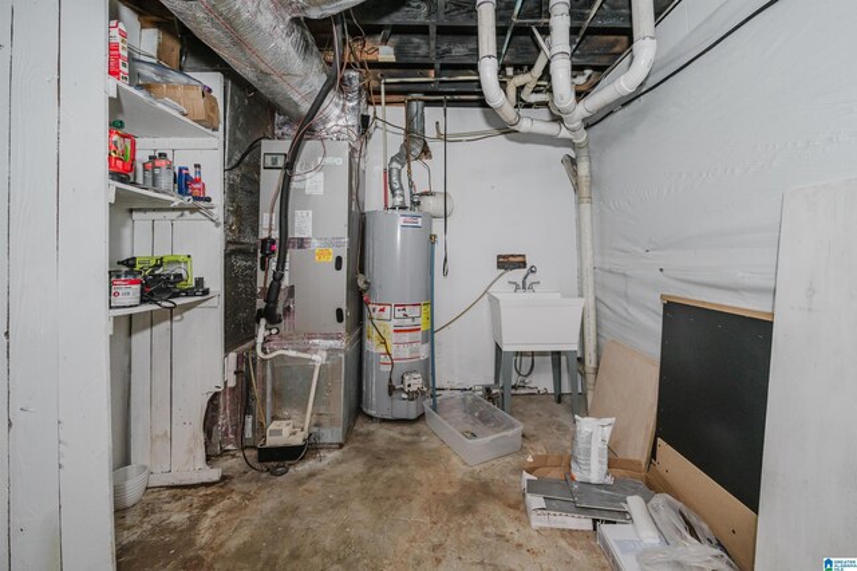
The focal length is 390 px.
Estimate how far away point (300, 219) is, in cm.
251.2
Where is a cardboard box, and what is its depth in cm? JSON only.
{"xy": [189, 101], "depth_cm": 199.0}
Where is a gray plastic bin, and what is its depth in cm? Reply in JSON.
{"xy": [474, 428], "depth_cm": 264.3}
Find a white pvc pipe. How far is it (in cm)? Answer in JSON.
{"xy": [588, 263], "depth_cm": 297.5}
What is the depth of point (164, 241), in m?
2.153
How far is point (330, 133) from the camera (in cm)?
262.6
